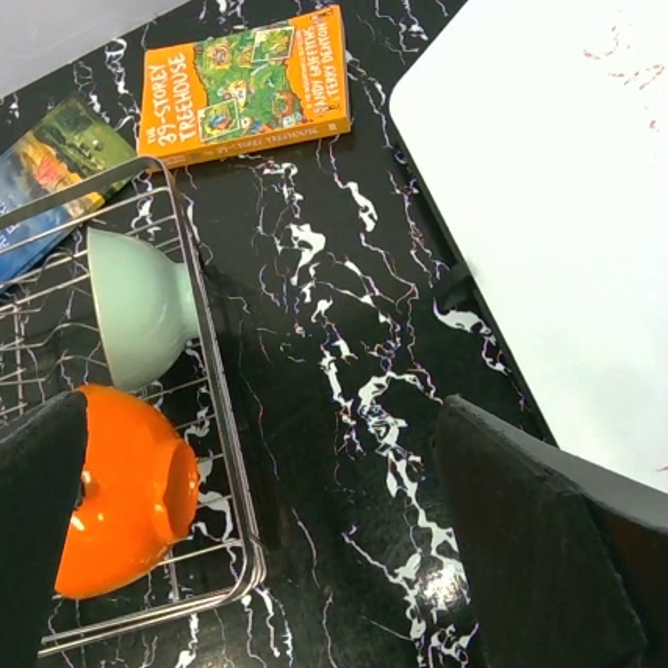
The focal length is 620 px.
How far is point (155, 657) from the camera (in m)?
0.416
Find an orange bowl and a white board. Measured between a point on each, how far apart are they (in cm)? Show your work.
Orange bowl: pixel (135, 512), depth ≈ 29.6 cm
White board: pixel (576, 114), depth ≈ 36.8 cm
Difference across the image ≈ 33.4 cm
Depth difference = 36.8 - 29.6 = 7.2 cm
Distance = √(difference across the image² + depth difference²) = √(33.4² + 7.2²) = 34.2 cm
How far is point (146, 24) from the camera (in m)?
0.678
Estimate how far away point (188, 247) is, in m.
0.432
